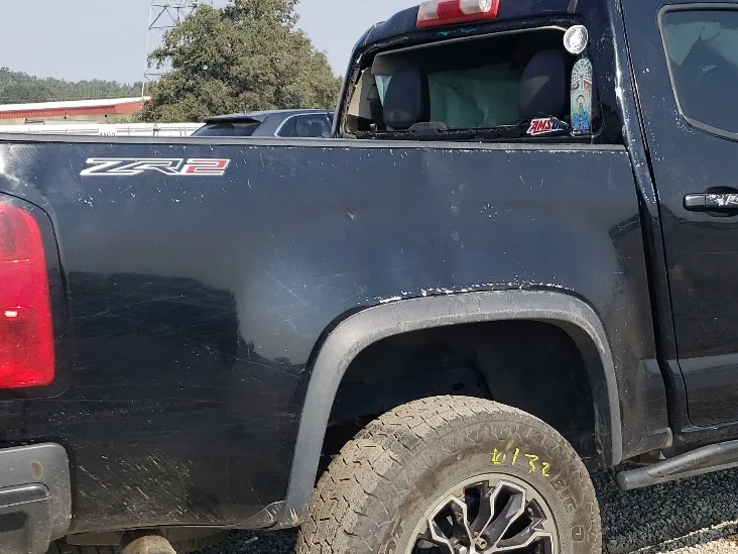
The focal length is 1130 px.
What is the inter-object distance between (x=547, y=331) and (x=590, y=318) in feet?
0.49

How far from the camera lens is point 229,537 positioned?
3.38m

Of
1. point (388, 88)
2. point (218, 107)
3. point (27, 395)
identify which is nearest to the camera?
point (27, 395)

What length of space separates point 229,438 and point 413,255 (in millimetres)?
637

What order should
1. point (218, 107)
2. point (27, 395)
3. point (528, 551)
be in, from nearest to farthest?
point (27, 395) < point (528, 551) < point (218, 107)

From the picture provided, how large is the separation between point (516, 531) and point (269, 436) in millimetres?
780

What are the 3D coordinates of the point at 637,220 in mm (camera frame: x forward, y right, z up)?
(3190, 771, 163)

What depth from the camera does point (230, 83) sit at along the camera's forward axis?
4011 cm

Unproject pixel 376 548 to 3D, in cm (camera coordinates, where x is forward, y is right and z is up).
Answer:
(273, 2, -66)

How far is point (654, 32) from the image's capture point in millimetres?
3471

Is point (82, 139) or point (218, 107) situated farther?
point (218, 107)

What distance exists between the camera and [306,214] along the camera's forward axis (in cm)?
272

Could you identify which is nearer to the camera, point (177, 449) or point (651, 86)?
point (177, 449)

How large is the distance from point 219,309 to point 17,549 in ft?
2.24

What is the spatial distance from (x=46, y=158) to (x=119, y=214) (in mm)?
186

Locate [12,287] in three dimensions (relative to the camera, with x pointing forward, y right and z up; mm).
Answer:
(2488, -747, -25)

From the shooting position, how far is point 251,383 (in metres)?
2.66

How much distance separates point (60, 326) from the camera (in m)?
2.51

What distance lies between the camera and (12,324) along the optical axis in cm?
249

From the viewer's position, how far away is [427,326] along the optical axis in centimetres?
282

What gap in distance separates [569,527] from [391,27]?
2128mm

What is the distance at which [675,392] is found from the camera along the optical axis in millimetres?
3284
